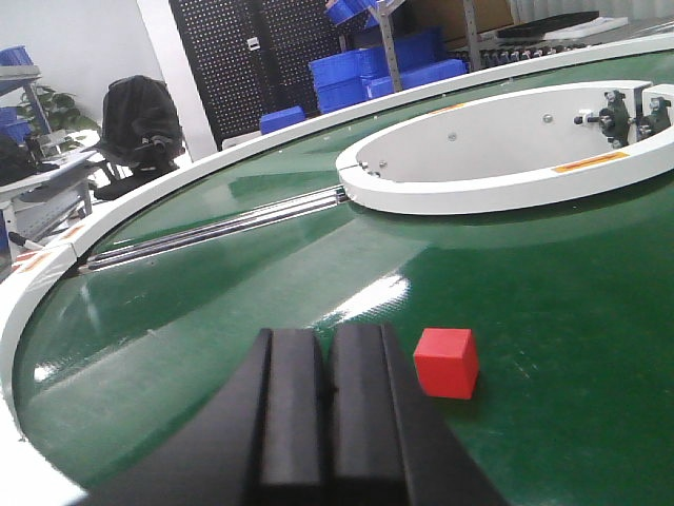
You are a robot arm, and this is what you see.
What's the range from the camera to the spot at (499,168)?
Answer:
Approx. 47.3 inches
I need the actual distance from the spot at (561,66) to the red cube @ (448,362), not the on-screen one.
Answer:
Approx. 57.7 inches
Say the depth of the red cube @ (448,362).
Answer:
Approx. 13.9 inches
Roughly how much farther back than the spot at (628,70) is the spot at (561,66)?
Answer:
Approx. 10.3 inches
